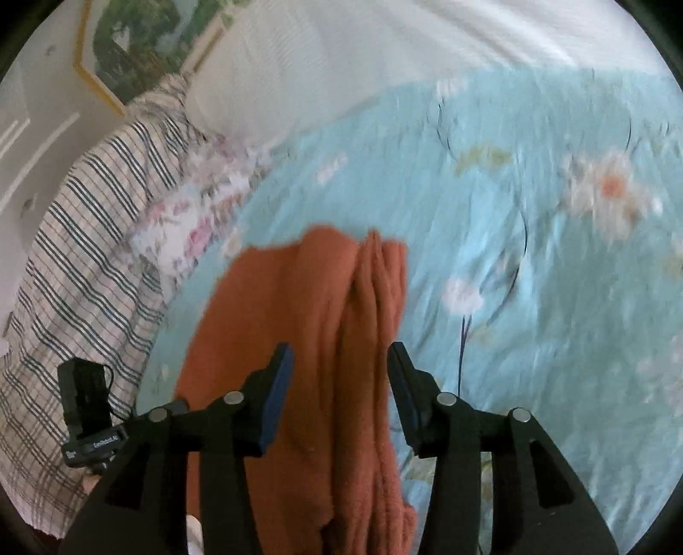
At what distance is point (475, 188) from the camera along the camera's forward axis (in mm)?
215

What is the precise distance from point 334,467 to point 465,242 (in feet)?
0.611

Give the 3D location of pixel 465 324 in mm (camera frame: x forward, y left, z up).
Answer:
(156, -84, -30)

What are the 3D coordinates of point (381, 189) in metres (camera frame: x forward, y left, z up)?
(0.291, -0.051, 0.105)

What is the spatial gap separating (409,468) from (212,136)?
836mm

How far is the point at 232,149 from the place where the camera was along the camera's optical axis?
2.074 feet

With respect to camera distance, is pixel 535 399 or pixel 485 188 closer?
pixel 535 399

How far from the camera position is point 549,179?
167 millimetres

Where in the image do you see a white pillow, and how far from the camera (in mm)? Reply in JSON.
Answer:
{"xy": [265, 77], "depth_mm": 407}

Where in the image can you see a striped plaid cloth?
(86, 238)

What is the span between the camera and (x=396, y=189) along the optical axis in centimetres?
27.5

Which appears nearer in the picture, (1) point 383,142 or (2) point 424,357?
(2) point 424,357

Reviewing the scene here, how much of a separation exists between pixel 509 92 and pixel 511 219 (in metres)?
0.226

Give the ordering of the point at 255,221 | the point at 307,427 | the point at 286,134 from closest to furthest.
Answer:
1. the point at 307,427
2. the point at 255,221
3. the point at 286,134

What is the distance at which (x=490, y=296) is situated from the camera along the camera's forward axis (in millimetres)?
157

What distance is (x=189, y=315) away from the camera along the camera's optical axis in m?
0.426

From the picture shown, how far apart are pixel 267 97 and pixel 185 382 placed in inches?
21.80

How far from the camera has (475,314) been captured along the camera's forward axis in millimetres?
156

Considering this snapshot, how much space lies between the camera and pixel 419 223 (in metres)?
0.230
